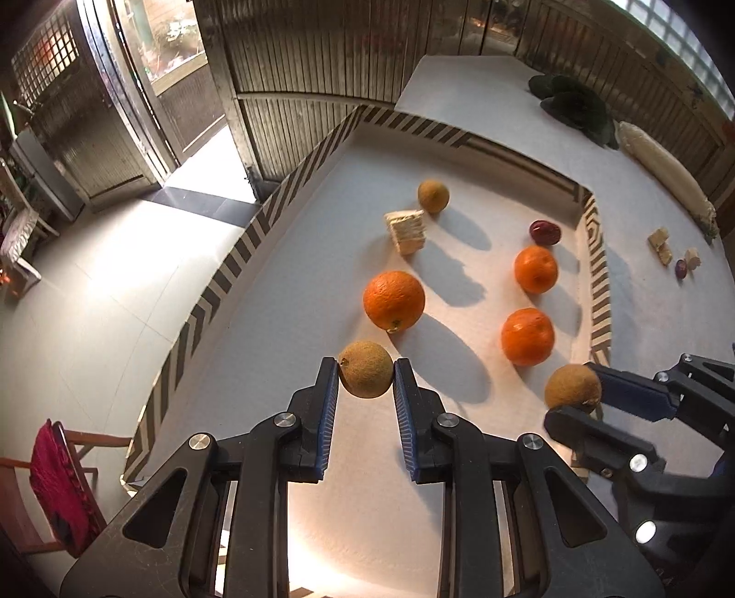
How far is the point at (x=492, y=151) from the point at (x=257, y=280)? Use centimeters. 21.0 cm.
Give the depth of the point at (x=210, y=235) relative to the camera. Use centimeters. 115.6 cm.
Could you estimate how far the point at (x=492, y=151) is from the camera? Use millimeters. 196 mm.
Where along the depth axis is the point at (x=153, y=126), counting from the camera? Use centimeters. 104.0 cm.
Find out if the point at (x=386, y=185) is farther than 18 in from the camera No.
